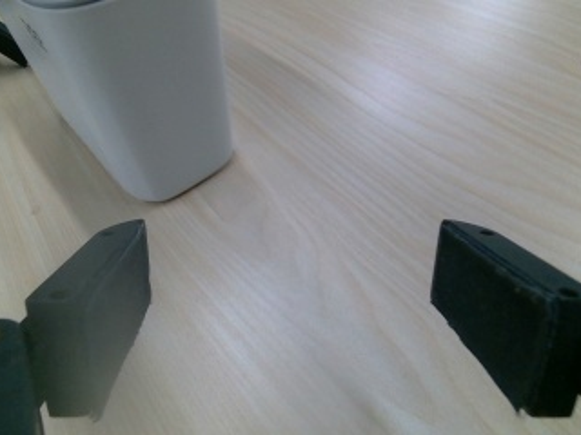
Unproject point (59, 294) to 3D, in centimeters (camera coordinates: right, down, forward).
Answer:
(-3.9, 1.3, 6.4)

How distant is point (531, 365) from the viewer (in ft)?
0.233

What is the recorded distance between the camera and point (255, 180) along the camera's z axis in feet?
0.748

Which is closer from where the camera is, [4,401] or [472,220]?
[4,401]

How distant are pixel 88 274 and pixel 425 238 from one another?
168mm

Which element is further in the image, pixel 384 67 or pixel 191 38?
pixel 384 67

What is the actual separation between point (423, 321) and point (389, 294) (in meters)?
0.018

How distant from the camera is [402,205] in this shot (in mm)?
215

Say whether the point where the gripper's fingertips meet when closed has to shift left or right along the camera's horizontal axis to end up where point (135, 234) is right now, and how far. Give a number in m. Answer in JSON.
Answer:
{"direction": "left", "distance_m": 0.034}

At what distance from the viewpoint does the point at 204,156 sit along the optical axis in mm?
211

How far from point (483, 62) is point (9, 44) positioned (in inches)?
14.50

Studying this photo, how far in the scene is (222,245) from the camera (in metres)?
0.200

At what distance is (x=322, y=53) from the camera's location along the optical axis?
31.1cm

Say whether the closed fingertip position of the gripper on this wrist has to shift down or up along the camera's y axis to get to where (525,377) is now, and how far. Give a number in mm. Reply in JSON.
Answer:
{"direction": "down", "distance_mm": 22}

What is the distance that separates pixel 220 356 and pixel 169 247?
0.064 m

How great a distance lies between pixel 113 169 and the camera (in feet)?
0.670

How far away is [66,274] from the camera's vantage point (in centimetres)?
6.9

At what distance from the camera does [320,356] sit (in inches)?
6.49

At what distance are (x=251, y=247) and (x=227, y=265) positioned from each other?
1.5 cm

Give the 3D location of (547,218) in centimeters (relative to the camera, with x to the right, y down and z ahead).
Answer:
(12.8, 0.0, 20.9)

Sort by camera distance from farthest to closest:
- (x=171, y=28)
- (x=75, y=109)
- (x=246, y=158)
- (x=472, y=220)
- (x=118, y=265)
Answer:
1. (x=246, y=158)
2. (x=472, y=220)
3. (x=75, y=109)
4. (x=171, y=28)
5. (x=118, y=265)

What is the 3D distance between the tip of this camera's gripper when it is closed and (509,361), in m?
0.059

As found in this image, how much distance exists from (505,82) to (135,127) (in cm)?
24.8

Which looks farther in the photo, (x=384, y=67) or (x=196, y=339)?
(x=384, y=67)

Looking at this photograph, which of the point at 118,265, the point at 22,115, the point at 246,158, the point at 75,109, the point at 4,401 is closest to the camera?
the point at 4,401

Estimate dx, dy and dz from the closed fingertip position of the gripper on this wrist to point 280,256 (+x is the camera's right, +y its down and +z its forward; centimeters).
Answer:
(-0.4, 1.3, 8.3)

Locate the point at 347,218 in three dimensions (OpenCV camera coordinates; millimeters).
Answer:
(29, 0, 210)
